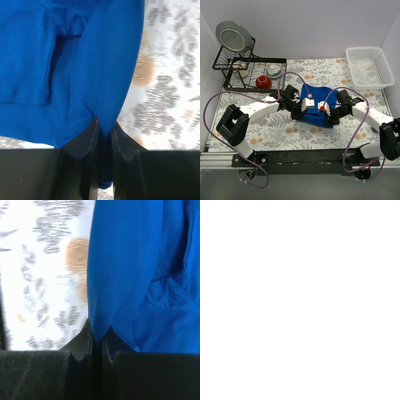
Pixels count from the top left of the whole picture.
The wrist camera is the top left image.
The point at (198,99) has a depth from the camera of 8.8 inches.
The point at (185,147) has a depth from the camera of 8.9 inches.
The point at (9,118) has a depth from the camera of 7.6 inches.
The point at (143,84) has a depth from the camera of 8.5 inches.
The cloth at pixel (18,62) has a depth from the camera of 7.3 inches.
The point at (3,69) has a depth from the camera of 7.4 inches.
